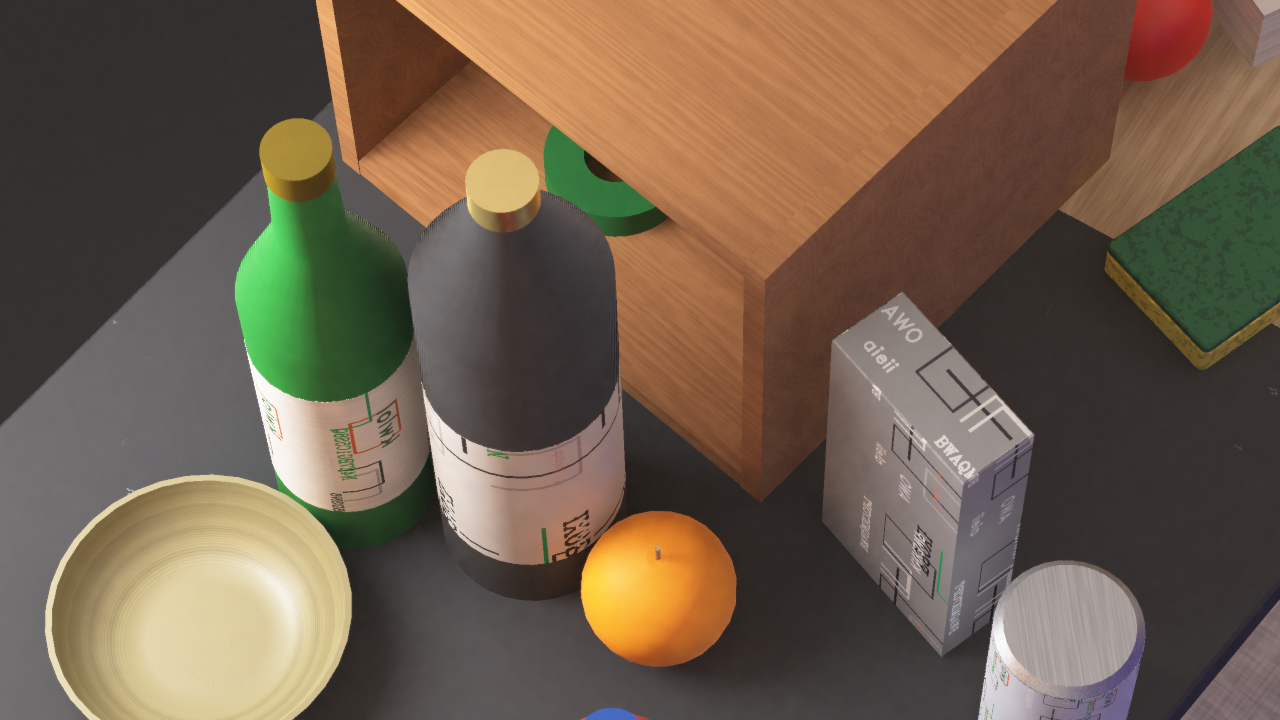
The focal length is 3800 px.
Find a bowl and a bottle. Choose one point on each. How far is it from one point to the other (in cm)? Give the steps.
Bowl: at (199, 605), depth ≈ 178.8 cm
Bottle: at (333, 350), depth ≈ 163.8 cm
Difference across the image ≈ 14.1 cm
Depth difference = 178.8 − 163.8 = 15.0 cm
Total distance = √(difference across the image² + depth difference²) = √(14.1² + 15.0²) = 20.6 cm
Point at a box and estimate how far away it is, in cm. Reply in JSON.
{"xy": [923, 472], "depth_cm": 164.7}
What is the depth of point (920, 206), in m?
1.720
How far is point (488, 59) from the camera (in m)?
1.678
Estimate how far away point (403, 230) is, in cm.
188.8
